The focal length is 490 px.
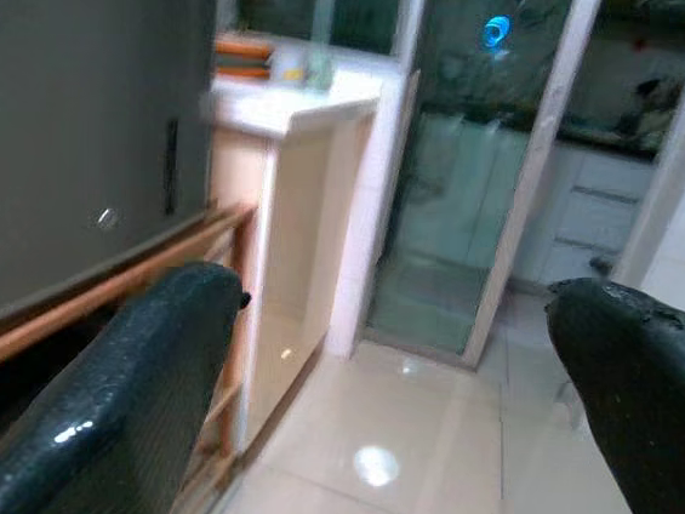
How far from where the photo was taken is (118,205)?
1.707ft

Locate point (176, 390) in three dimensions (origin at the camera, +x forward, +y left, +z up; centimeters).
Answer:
(7.3, 2.4, -2.0)

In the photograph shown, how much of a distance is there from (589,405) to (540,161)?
4.115 ft

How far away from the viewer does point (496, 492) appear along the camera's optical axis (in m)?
1.060

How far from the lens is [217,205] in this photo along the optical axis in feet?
2.571

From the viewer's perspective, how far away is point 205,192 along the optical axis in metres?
0.705

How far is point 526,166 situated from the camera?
1230 mm

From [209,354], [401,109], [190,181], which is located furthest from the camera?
[401,109]

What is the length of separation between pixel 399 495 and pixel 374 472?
0.074 meters

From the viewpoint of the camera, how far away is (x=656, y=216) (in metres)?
1.091

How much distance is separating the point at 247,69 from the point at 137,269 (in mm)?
639

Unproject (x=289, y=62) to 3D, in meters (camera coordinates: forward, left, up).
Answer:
(1.045, 0.115, 0.420)

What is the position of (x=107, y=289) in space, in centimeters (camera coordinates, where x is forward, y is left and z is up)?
(51.7, 24.4, -3.3)

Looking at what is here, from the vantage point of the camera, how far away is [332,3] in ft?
4.018

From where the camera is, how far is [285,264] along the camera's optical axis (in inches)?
37.26

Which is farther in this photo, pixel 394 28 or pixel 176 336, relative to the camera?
pixel 394 28

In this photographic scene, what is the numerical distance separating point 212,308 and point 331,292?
1.218 m

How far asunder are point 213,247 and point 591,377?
0.717 m

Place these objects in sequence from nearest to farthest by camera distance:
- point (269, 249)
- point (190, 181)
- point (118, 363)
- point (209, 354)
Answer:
point (118, 363), point (209, 354), point (190, 181), point (269, 249)

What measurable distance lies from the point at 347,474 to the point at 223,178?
0.683 metres

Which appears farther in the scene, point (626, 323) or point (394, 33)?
point (394, 33)

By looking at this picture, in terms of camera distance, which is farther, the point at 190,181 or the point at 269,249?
the point at 269,249

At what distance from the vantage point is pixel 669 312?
0.245 ft
